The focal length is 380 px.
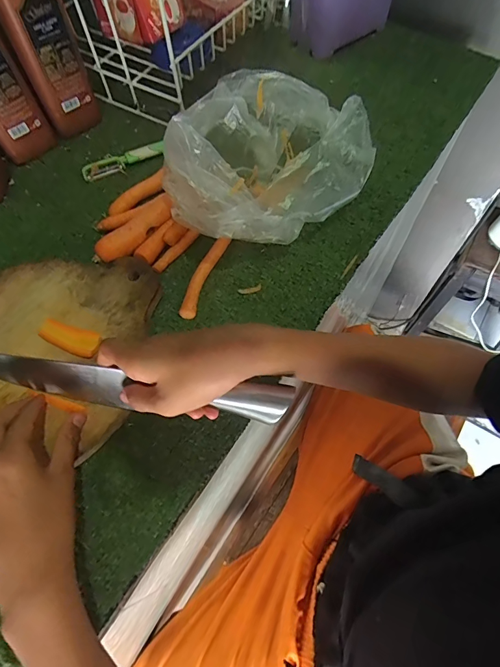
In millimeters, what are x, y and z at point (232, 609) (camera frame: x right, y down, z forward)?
(-24, 382, 534)

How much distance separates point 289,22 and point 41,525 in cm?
70.8

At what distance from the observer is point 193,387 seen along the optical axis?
0.28 meters

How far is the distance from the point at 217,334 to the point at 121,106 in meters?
0.51

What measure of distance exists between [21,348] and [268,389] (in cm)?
26.4

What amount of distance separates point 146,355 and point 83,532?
16.8 centimetres

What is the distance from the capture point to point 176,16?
20.78 inches

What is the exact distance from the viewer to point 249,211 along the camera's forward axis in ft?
1.23

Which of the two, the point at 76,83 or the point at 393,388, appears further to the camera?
the point at 76,83

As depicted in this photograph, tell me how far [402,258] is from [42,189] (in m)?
1.00

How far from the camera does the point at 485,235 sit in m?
1.13

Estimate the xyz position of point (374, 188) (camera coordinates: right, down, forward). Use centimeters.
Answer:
(16.2, -18.8, 50.1)

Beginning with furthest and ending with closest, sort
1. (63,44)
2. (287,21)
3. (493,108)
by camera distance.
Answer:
(493,108), (287,21), (63,44)

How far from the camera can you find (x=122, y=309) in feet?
1.33

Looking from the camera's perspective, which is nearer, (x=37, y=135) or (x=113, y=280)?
(x=113, y=280)

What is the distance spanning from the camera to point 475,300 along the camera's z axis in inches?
59.28

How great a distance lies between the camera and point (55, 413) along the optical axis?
36.1cm

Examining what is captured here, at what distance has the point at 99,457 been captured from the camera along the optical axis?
0.36m

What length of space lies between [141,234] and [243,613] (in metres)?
0.51

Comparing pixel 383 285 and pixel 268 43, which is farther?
pixel 383 285

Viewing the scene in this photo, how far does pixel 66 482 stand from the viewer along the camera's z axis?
0.983 ft

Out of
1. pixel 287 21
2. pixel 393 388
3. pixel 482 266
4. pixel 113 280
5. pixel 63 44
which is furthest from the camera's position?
pixel 482 266

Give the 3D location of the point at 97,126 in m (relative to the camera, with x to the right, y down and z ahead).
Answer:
(-0.228, -0.309, 0.575)
